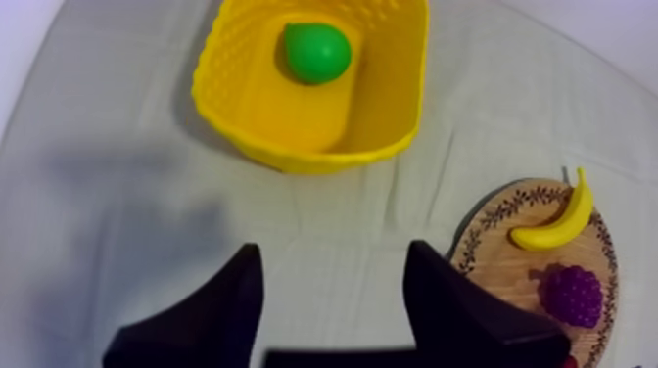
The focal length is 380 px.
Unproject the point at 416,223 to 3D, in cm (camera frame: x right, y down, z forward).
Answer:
(10.0, 4.2, 42.3)

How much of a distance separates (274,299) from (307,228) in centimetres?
8.4

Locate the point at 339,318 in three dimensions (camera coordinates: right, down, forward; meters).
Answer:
(0.012, 0.140, 0.386)

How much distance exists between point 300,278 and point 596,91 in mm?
558

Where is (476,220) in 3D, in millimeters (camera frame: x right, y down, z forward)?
(174, 40, 421)

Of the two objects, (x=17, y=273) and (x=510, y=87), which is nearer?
(x=17, y=273)

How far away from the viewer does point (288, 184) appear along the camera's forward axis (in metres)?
0.404

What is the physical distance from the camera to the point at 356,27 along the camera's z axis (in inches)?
16.60

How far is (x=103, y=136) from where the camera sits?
0.371 m

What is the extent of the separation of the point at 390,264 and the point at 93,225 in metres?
0.331

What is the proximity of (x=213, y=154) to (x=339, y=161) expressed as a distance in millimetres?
170

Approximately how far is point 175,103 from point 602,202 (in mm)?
603

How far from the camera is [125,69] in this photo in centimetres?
38.6

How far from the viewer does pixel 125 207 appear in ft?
1.199

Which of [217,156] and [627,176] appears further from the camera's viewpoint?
[627,176]

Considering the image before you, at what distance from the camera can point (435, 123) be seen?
1.455ft

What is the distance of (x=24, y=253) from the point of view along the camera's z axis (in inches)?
13.09

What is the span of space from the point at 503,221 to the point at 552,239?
0.068 metres

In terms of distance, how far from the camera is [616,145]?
49.5 cm

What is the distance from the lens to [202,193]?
384 millimetres
